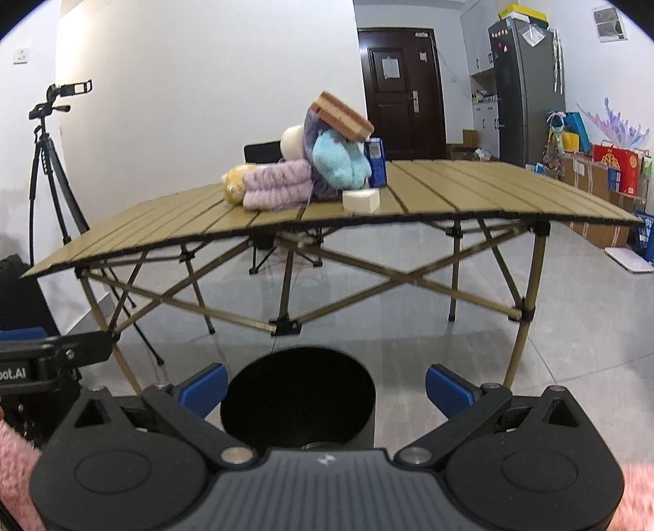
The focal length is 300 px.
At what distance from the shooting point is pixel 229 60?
1.497 m

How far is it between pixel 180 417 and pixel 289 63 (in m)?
2.115

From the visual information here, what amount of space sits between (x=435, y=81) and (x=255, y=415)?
4.479 m

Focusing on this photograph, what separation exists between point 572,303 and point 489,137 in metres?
3.195

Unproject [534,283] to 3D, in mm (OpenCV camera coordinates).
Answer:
(317, -18, 391)

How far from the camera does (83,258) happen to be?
369mm

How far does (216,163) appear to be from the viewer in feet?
6.146

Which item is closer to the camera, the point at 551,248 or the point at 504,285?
the point at 504,285

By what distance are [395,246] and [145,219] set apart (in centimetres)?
120.7

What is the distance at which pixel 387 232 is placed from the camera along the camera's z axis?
5.591ft

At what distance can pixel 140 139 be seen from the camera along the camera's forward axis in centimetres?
176.0

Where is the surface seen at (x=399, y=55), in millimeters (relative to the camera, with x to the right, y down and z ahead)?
(958, -3264, 3105)

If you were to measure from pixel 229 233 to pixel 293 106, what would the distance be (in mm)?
1771

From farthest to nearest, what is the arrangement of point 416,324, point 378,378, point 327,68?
1. point 327,68
2. point 416,324
3. point 378,378

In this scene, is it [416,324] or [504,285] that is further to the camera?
[504,285]

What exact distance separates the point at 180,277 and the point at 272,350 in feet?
2.935

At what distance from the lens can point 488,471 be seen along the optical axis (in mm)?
46

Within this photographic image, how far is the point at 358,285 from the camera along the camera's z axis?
1.195 m

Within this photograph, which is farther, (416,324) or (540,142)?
(540,142)

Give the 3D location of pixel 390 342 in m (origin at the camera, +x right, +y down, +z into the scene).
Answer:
(0.182, 0.139, 0.883)

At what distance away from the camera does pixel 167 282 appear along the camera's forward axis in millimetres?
1461

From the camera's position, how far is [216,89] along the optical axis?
160.6 cm

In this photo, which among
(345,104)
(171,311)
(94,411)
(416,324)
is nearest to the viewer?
(94,411)
